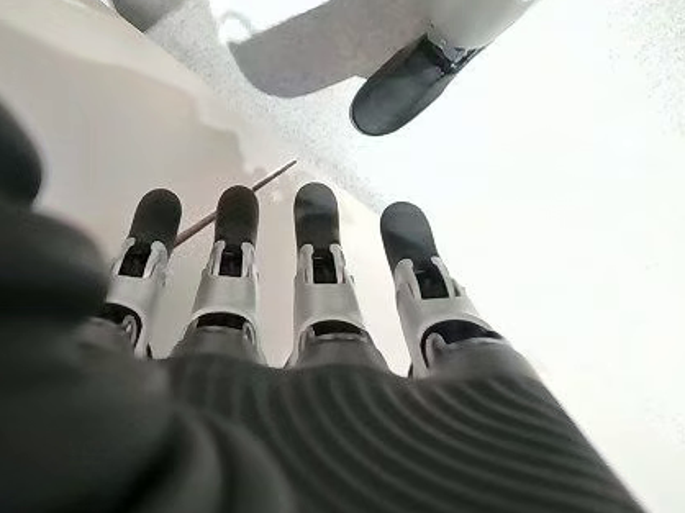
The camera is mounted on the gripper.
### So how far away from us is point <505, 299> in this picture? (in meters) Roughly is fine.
roughly 0.61 meters

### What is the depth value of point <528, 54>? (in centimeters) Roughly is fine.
roughly 55 centimeters

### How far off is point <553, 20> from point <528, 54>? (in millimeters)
roughly 39 millimeters

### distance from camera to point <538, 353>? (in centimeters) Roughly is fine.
roughly 63 centimeters

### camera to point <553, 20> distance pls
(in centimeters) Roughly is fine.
roughly 54 centimeters

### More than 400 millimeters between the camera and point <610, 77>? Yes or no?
yes

